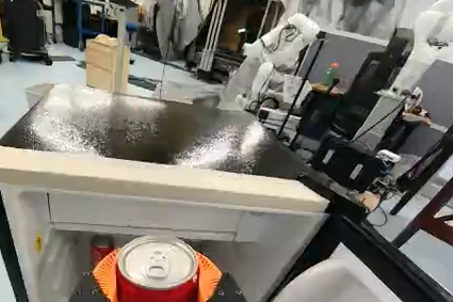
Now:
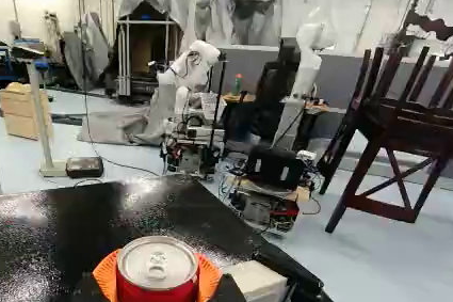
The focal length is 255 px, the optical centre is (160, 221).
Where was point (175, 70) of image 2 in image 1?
[265, 42]
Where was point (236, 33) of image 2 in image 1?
[344, 20]
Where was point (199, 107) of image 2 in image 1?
[280, 90]
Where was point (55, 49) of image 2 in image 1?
[149, 14]
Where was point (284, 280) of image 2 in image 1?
[324, 202]
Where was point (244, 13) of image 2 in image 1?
out of view
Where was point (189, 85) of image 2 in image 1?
[275, 62]
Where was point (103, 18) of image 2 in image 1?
out of view
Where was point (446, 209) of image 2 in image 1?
out of view
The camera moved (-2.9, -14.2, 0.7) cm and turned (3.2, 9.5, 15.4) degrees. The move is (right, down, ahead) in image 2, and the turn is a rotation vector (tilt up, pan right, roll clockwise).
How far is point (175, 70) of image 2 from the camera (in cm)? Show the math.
Same point in image 1: (265, 42)
Lens distortion: small
Corrected for the turn = (265, 42) rotated by (-3.2, -9.5, -15.4) degrees = (171, 54)
Parallax in y = 54 - 70 = -16 px
Pixels from centre = 54 - 221 = -167 px
Depth = (focal length · move down - pixels from centre · move ahead) / parallax = (255 · (-14.2) - (-167) · 0.7) / (-16) = (-3621 - (-116.9)) / (-16) = -3504.1 / (-16) = 219.0 cm
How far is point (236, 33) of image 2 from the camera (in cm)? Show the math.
Same point in image 1: (344, 20)
Lens distortion: too large to triangulate
Depth by eye ≈ 345.1 cm
